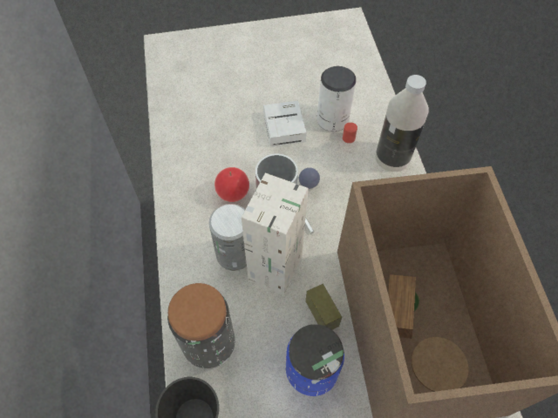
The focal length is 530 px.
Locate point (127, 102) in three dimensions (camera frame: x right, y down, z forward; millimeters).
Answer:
(-603, -426, 2077)

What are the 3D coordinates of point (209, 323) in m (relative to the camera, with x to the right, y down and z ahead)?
(-0.094, 0.155, 0.707)

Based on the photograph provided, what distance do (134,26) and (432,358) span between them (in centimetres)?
200.9

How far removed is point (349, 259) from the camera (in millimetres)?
831

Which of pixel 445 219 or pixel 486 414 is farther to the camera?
pixel 445 219

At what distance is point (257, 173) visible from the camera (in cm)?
92.9

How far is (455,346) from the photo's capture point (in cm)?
84.0

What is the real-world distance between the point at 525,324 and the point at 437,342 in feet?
0.566

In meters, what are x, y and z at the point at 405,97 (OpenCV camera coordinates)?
(0.210, -0.186, 0.881)

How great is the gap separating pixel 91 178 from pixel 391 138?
68.8 centimetres

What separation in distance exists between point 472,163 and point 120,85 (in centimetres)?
140.0

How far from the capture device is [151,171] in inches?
74.92

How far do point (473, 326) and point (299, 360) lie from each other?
31.5 cm

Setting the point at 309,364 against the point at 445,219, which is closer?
the point at 309,364

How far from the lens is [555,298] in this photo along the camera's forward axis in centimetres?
166.1

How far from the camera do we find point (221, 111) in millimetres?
1099

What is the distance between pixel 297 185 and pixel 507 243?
0.960 feet

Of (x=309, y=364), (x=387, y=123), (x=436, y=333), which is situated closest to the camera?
(x=309, y=364)

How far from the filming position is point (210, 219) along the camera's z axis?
0.825 meters

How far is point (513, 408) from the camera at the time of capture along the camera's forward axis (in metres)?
0.731

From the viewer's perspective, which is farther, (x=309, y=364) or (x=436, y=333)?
(x=436, y=333)

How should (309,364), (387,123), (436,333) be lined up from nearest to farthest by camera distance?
(309,364) → (436,333) → (387,123)

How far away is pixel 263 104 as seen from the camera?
1.109m
